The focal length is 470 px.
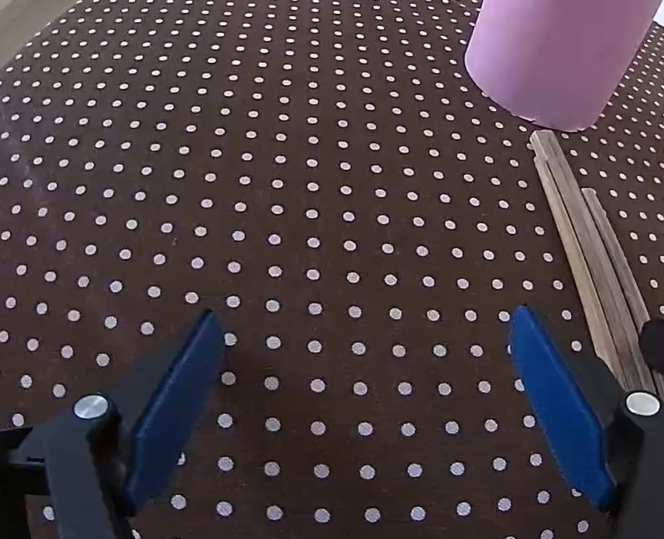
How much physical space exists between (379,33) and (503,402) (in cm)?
18.5

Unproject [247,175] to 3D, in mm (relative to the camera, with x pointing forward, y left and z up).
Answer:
(163, 30, 32)

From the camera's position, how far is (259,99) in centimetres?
18.2

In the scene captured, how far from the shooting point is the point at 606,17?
148 mm

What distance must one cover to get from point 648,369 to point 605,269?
4.0 cm

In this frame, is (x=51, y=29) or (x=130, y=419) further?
(x=51, y=29)

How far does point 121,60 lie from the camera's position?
0.18 meters

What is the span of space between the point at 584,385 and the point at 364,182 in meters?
0.11

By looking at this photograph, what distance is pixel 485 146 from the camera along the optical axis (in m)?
0.18

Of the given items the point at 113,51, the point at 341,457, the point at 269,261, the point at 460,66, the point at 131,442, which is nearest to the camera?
the point at 131,442

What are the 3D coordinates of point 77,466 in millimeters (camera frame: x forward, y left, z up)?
(63, 40, -33)

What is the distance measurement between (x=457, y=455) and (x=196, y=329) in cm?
8.4

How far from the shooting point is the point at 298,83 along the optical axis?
0.19 meters

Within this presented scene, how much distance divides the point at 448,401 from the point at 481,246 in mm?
56

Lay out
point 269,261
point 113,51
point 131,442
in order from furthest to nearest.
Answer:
point 113,51
point 269,261
point 131,442

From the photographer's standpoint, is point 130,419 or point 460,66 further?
point 460,66

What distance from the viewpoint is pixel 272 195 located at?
0.16 metres

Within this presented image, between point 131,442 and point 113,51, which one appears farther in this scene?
point 113,51

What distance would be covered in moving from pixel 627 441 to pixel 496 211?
114 millimetres

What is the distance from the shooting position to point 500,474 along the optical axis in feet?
0.43

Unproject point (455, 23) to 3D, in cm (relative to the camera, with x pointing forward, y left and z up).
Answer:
(24.0, -7.0, 14.0)

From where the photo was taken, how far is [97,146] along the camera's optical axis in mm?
159

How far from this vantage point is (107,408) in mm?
77
